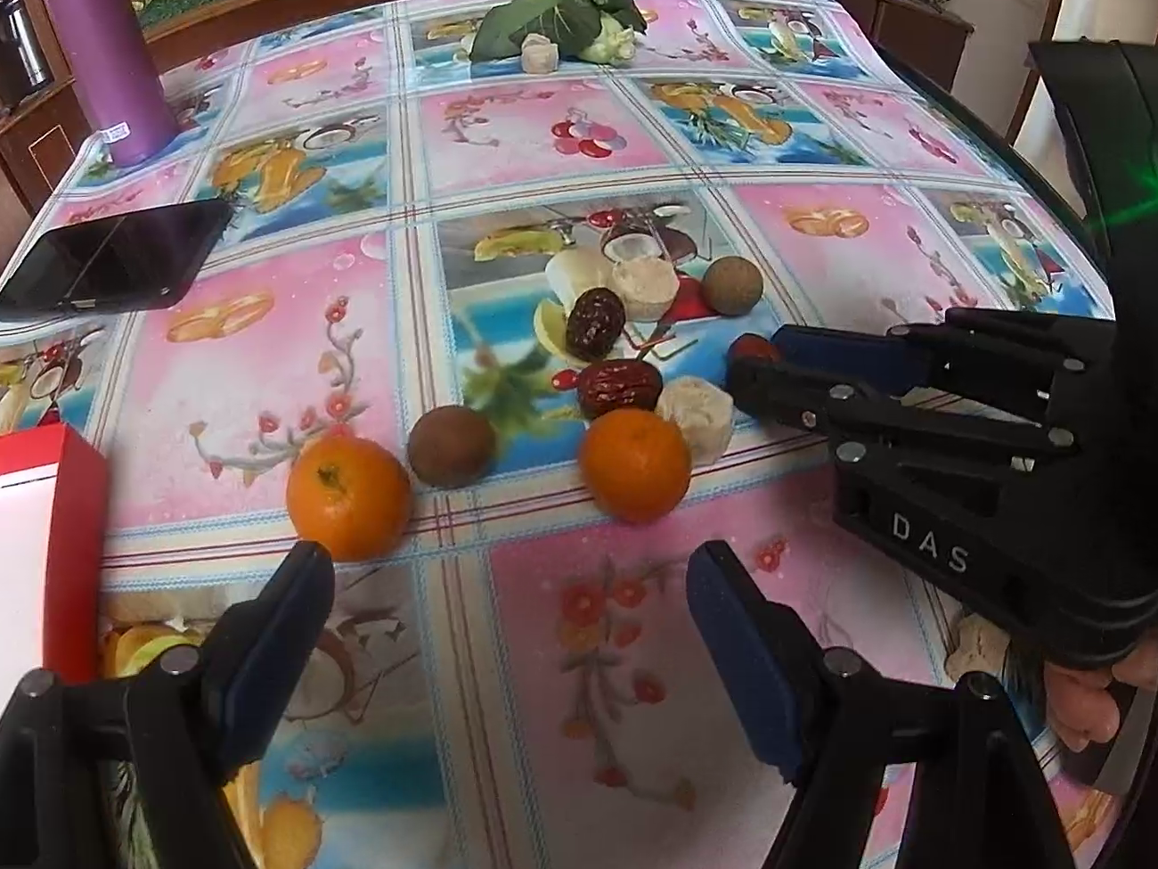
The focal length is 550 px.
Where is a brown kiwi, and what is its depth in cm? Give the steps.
Position in the image: (452, 446)
Edge pixels: (406, 447), (498, 447)
Span in the image = 498 - 406 = 92 px
Real span ≈ 2.6 cm
Depth = focal length * real span / span in the image = 550 * 2.6 / 92 = 15.5 cm
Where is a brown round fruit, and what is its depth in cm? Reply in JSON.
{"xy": [731, 285], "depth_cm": 18.4}
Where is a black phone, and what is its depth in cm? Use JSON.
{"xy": [117, 260], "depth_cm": 23.3}
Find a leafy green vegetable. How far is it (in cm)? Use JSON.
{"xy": [562, 20], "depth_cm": 32.5}
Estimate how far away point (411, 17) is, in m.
0.392
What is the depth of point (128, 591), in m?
0.146
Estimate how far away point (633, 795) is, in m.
0.110
